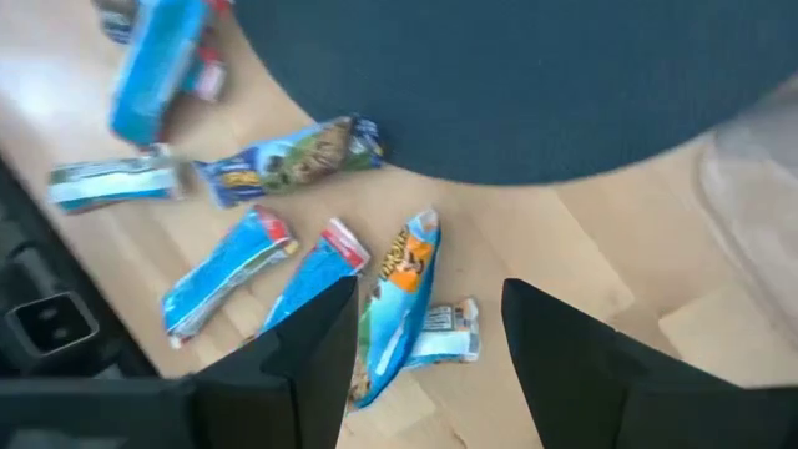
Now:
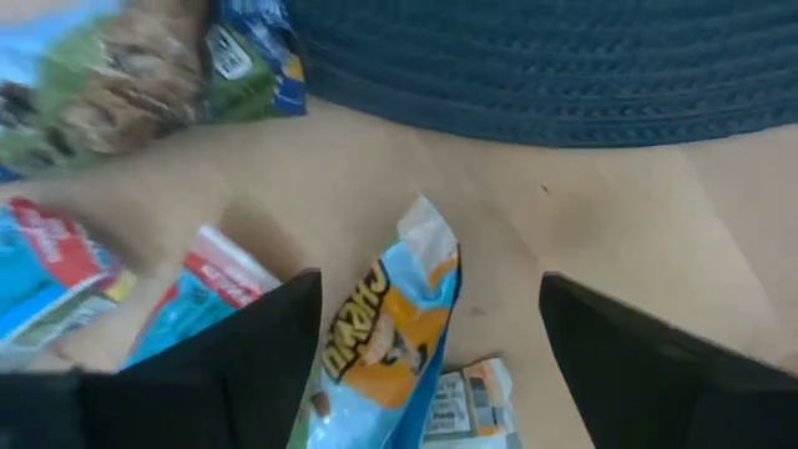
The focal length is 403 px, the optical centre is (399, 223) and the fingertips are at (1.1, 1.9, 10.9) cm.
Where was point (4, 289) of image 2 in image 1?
[247, 241]
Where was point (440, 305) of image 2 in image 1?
[429, 241]
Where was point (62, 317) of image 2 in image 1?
[265, 258]
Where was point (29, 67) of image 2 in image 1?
[283, 150]
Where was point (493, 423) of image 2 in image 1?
[463, 325]
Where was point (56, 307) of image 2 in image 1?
[264, 252]
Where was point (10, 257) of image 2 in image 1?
[253, 227]
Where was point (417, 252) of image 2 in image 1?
[421, 221]
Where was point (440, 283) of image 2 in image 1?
[429, 232]
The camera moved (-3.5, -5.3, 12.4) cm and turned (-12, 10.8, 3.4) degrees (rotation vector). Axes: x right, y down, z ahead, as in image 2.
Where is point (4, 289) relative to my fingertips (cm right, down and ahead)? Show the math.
In image 1: (247, 241)
Lens distortion: small
Without the rotation = (247, 241) rotated by (12, -10.8, -3.4) degrees = (149, 166)
Parallax in x = 149 - 4 = 145 px
Pixels from centre = 149 - 399 = -250 px
Depth = (focal length * move right - pixels from centre * move ahead) / parallax = (403 * (-3.5) - (-250) * 12.4) / 145 = (-1410.5 - (-3100)) / 145 = 1689.5 / 145 = 11.7 cm
Right of the camera ≈ -11.6 cm
Down from the camera ≈ 2.0 cm
From the fingertips = (right, down, depth) - fingertips = (-11.6, 2.0, 11.7) - (1.1, 1.9, 10.9) = (-12.7, 0.1, 0.8) cm
Is that point where the fingertips would close? no
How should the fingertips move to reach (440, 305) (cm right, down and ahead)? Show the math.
In image 1: (429, 241)
Lens distortion: small
Without the rotation = (429, 241) rotated by (12, -10.8, -3.4) degrees = (351, 156)
Parallax in y = 156 - 305 = -149 px
Pixels from centre = 156 - 223 = -67 px
Depth = (focal length * move down - pixels from centre * move ahead) / parallax = (403 * (-5.3) - (-67) * 12.4) / (-149) = (-2135.9 - (-830.8)) / (-149) = -1305.1 / (-149) = 8.8 cm
Right of the camera = (x - centre x) * depth / focal length = (440 - 399) * 8.8 / 403 = 0.9 cm
Down from the camera = (y - centre y) * depth / focal length = (305 - 223) * 8.8 / 403 = 1.8 cm
From the fingertips = (right, down, depth) - fingertips = (0.9, 1.8, 8.8) - (1.1, 1.9, 10.9) = (-0.2, -0.1, -2.1) cm
Is that point where the fingertips would close? yes
